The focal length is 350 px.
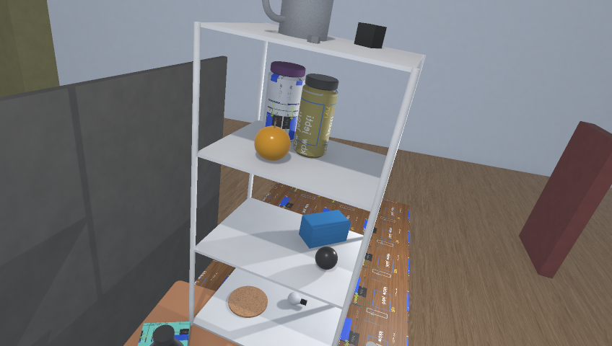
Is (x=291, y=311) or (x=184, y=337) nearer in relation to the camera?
(x=184, y=337)

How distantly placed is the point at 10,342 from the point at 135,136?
1.753 feet

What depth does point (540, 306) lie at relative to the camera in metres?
2.05

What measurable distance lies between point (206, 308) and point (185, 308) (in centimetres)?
4.4

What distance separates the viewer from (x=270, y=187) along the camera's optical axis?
9.170 feet

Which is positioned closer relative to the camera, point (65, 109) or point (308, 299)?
point (65, 109)

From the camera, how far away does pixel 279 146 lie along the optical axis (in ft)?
1.80

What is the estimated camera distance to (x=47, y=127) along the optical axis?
0.69m

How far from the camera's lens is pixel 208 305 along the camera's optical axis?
0.78 m

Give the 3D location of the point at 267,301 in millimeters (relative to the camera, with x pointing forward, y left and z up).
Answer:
(808, 90, -301)

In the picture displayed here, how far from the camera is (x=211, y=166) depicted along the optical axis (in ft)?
4.75

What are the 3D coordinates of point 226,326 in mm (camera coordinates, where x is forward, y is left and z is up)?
(737, 168, -327)

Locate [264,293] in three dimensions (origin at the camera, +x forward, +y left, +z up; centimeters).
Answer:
(83.0, 10.0, -28.8)

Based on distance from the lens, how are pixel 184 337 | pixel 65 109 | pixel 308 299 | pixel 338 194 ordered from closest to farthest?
pixel 338 194 → pixel 184 337 → pixel 65 109 → pixel 308 299

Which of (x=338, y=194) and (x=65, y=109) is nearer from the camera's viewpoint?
(x=338, y=194)

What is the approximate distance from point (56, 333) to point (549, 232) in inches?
105.98

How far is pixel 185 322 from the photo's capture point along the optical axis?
70.4 cm

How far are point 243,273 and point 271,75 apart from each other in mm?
518

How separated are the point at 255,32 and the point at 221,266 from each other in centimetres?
62.8

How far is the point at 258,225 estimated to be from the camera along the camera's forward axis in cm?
74.2

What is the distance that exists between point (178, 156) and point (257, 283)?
56.5 centimetres

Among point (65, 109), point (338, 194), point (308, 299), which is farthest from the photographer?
point (308, 299)

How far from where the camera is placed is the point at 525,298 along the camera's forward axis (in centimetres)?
209.6
